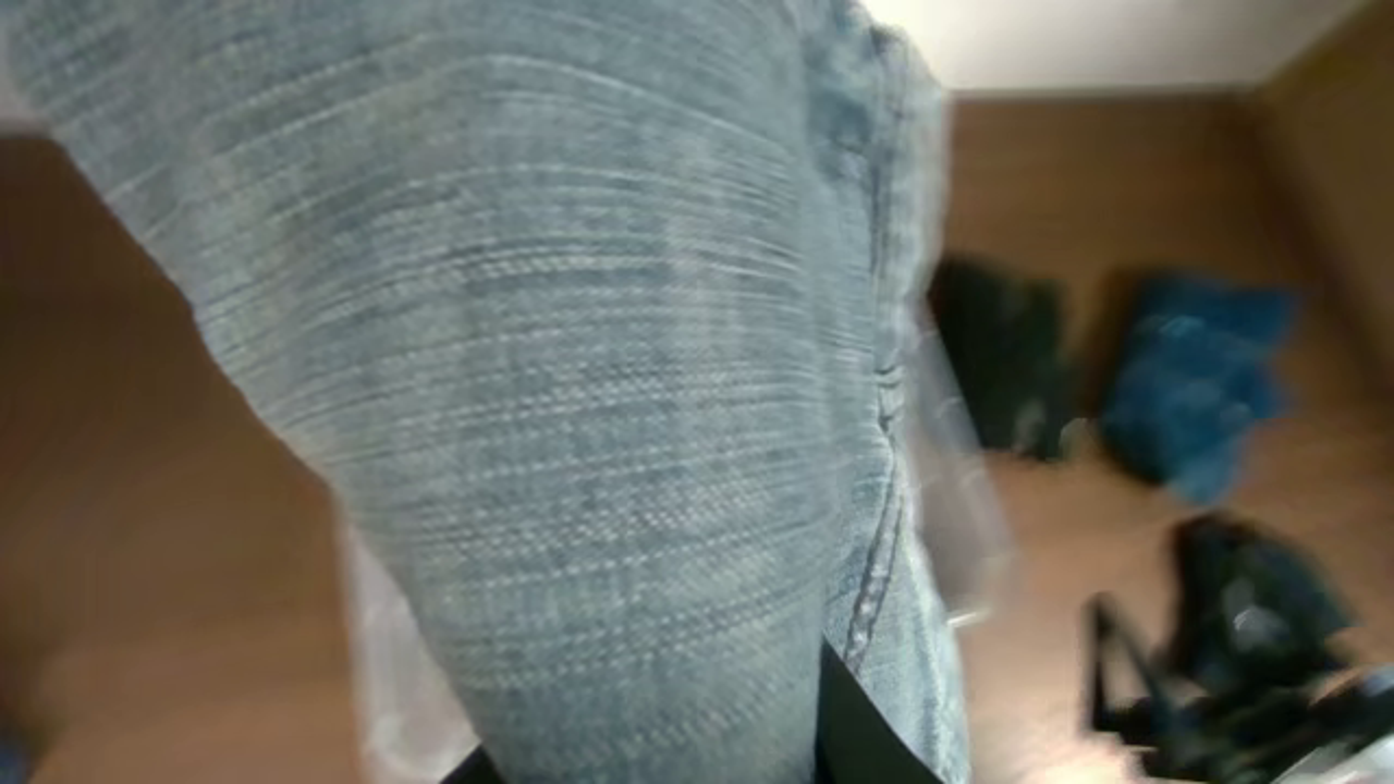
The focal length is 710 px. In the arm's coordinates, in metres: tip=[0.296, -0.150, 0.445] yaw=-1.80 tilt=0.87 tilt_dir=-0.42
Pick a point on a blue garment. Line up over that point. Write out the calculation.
Blue garment: at (530, 225)
Where the gripper would land: (692, 644)
Gap right in the image ≈ -0.024 m
Gap up in the image ≈ 0.034 m
Image right, in the arm's axes = (cos(yaw), sin(yaw)) = (cos(-1.80), sin(-1.80)) = (-0.227, -0.974)
Image up, in the arm's axes = (-sin(yaw), cos(yaw)) = (0.974, -0.227)
Move = gap right * image right + gap up * image up = -0.024 * (-0.227, -0.974) + 0.034 * (0.974, -0.227) = (0.039, 0.016) m
Goal = tip + move = (0.296, -0.150) + (0.039, 0.016) = (0.335, -0.134) m
Distance to move = sqrt(0.039^2 + 0.016^2) = 0.042 m
Lined up before moving (within 0.02 m)? 0.042 >= 0.02, so no
